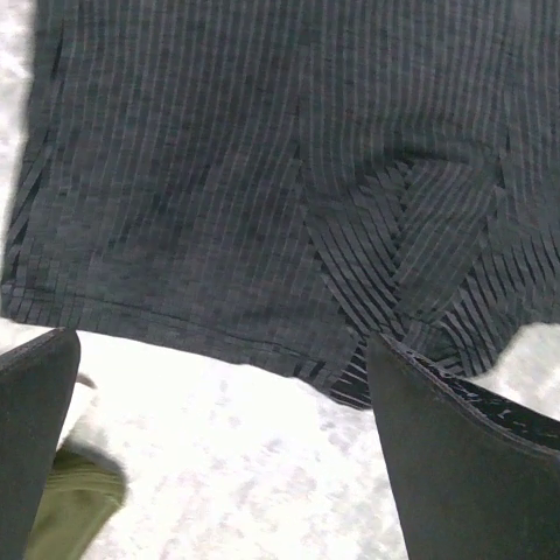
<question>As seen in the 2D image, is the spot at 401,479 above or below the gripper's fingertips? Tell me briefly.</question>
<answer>The spot at 401,479 appears below the gripper's fingertips in the 2D image.</answer>
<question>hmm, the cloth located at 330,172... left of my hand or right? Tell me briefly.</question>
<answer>Confirmed: right.</answer>
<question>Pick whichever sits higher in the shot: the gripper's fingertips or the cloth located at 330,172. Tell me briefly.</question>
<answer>The cloth located at 330,172 is higher in the shot.</answer>
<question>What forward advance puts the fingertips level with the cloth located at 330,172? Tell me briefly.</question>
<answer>Still 11.2cm.</answer>
